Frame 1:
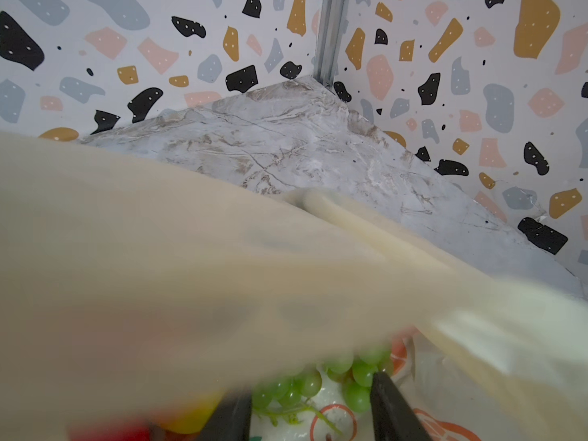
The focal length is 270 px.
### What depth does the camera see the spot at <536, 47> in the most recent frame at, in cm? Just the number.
29.5

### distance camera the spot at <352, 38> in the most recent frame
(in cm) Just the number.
45.6

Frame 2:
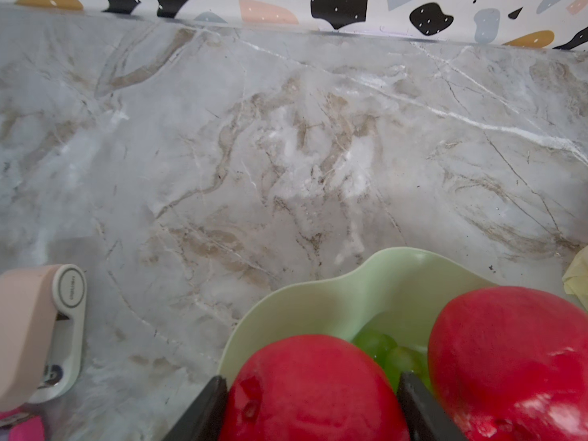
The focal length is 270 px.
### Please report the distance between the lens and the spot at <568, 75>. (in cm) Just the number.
27.9

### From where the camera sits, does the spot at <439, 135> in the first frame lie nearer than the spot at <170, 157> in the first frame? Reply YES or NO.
NO

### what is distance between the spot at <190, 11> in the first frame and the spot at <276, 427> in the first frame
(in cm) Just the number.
43.7

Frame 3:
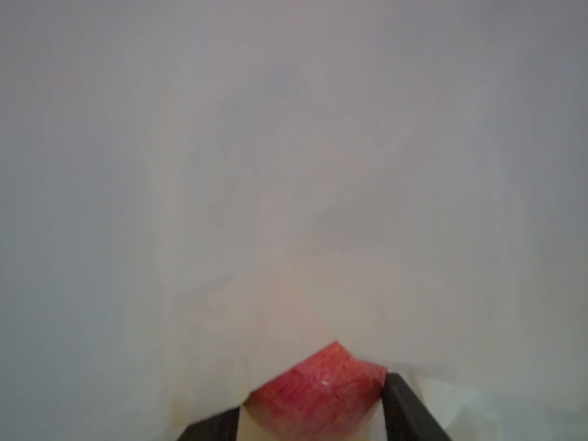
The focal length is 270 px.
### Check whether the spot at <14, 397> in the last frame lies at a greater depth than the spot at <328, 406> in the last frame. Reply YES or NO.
YES

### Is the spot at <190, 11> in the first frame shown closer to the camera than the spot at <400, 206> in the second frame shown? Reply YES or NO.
NO

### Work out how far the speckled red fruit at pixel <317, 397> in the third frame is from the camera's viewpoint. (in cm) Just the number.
8.2

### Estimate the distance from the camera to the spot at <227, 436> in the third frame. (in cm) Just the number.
7.8

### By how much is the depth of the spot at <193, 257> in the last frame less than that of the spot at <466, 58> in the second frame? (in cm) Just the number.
10.2

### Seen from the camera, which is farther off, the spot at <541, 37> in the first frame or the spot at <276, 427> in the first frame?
spot at <541, 37> in the first frame

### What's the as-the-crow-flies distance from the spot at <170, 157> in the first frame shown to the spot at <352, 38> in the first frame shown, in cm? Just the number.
34.7

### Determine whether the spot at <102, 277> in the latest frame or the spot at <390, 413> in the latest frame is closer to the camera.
spot at <390, 413> in the latest frame

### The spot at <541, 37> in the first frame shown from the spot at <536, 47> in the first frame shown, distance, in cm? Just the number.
0.9

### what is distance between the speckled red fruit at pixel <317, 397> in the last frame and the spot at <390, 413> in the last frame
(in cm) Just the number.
2.4

